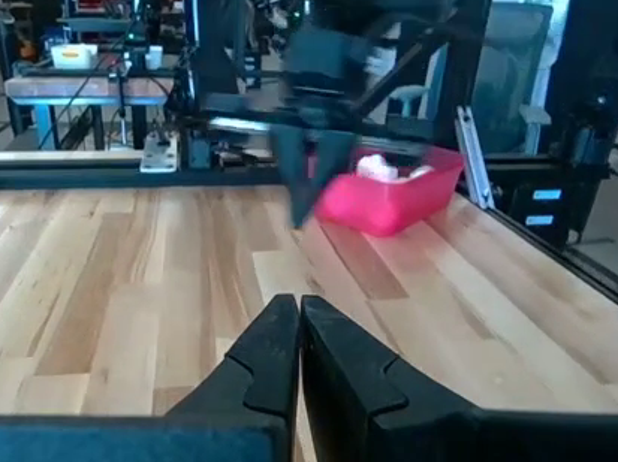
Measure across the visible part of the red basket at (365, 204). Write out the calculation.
True span ≈ 17.2 cm
Opposite edges: (320, 218), (458, 178)
Apparent span = √((458 - 320)² + (218 - 178)²) = 144 px
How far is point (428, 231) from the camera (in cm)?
56.0
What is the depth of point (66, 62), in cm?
173.7
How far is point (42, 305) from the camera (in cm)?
40.4
